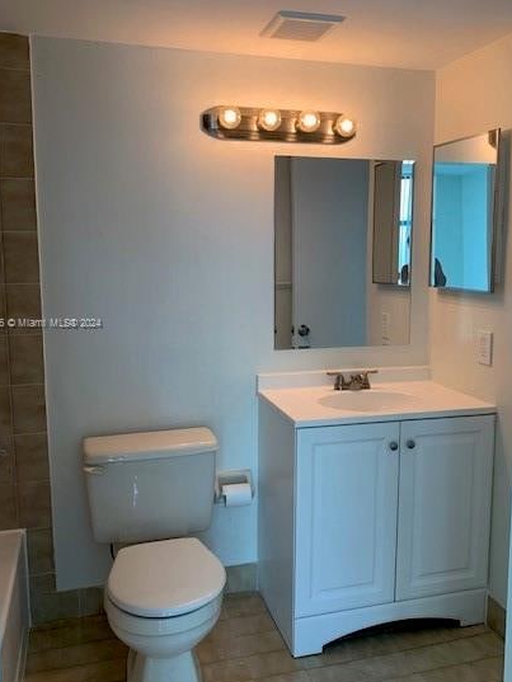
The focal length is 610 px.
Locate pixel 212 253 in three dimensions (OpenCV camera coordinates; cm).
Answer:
(-18, -36, 255)

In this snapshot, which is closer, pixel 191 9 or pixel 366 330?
pixel 191 9

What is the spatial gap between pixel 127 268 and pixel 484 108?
1.55 meters

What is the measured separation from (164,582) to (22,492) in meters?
0.80

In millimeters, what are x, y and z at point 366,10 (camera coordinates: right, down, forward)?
(363, -1085, 1987)

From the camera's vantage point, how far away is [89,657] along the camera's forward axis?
2.34 meters

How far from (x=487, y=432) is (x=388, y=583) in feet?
2.29

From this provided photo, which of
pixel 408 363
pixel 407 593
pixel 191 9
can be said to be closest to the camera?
pixel 191 9

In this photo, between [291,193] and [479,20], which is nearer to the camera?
[479,20]

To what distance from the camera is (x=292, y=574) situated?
2.29 meters

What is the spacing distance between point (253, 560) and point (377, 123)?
6.64ft

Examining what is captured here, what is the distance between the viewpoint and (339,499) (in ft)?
7.47

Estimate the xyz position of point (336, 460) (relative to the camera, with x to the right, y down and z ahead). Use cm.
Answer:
(29, 44, 226)

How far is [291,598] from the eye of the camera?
2318 mm

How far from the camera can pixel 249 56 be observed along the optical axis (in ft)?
8.11

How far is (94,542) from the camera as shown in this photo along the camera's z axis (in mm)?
2578

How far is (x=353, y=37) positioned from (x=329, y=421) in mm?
1419

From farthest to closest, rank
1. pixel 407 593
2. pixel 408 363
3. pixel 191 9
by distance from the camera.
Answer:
1. pixel 408 363
2. pixel 407 593
3. pixel 191 9

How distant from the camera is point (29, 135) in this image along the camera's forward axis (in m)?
2.28

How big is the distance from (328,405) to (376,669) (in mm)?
978

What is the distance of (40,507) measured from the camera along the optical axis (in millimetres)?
2489

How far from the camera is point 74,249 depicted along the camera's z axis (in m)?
2.39

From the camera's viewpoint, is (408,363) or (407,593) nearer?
(407,593)
